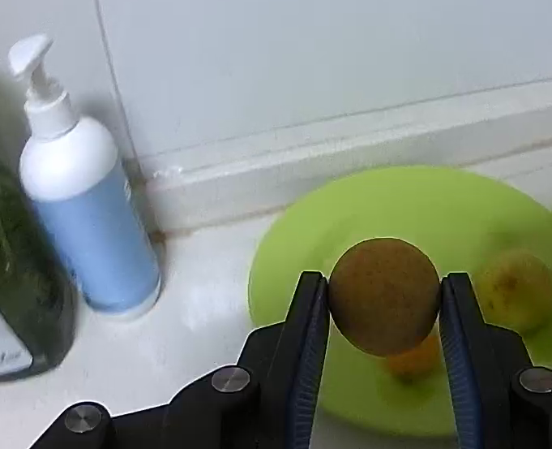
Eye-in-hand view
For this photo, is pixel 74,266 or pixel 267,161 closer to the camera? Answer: pixel 74,266
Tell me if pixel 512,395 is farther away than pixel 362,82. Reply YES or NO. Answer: NO
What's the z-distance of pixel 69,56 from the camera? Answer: 29.4 centimeters
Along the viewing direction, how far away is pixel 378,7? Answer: 31.4 centimeters
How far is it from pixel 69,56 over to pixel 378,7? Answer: 21.3 centimeters
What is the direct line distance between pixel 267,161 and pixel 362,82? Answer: 9.2 centimeters
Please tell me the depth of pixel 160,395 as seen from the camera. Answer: 28.3 centimeters
